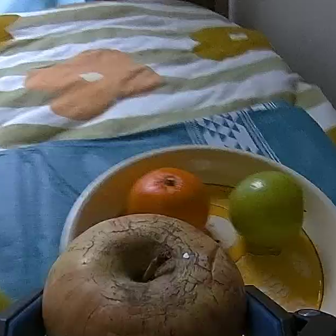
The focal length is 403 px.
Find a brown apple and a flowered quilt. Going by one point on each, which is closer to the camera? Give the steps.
Brown apple: at (145, 306), depth ≈ 11.2 cm
Flowered quilt: at (43, 72), depth ≈ 85.5 cm
Depths: 11.2 < 85.5
Closer: brown apple
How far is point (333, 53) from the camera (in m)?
0.94
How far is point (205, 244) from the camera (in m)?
0.13
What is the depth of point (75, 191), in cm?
33.6
